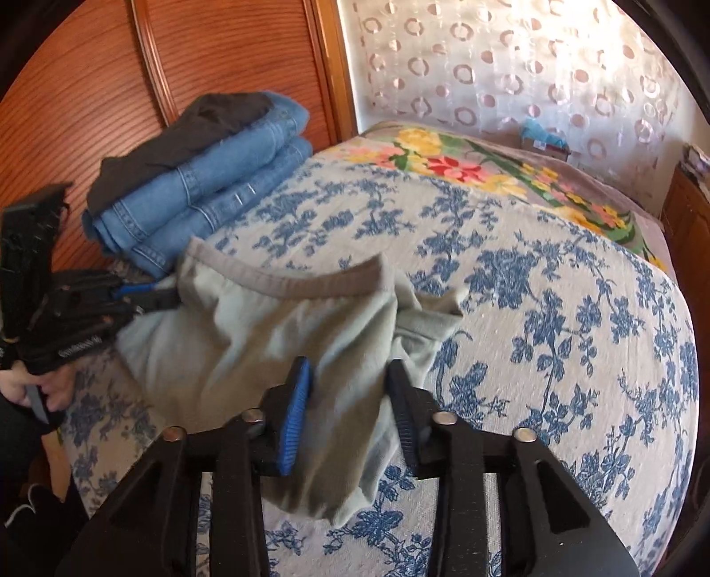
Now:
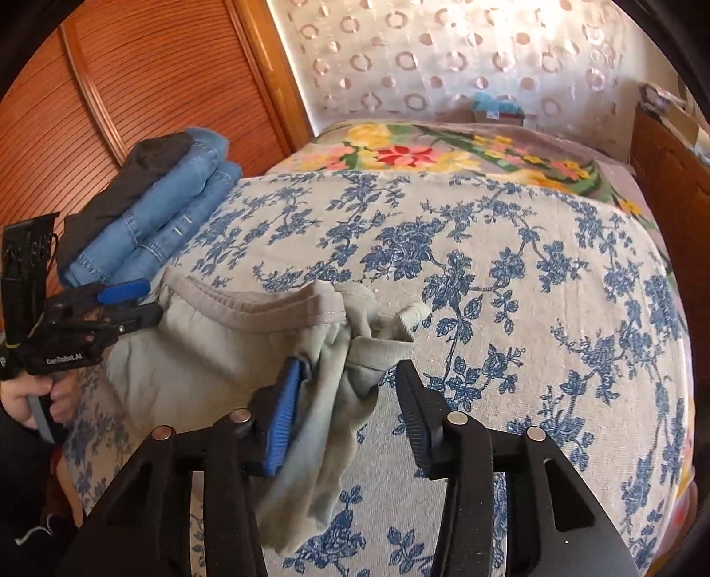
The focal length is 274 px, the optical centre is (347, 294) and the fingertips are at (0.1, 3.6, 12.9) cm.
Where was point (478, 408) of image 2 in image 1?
[564, 440]
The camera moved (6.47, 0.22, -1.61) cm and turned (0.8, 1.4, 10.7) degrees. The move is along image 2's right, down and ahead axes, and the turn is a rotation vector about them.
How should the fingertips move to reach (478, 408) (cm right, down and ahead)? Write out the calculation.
Same point in image 1: (564, 440)
Lens distortion: too large to triangulate
Estimated depth ≈ 11.5 cm
Right of the camera ≈ 6.4 cm
Down from the camera ≈ 5.6 cm
From the fingertips = (right, down, depth) - fingertips = (6.4, 5.6, 11.5) - (0.1, 3.6, 12.9) = (6.3, 2.0, -1.4) cm
If I closed now, would that point be between the fingertips? no
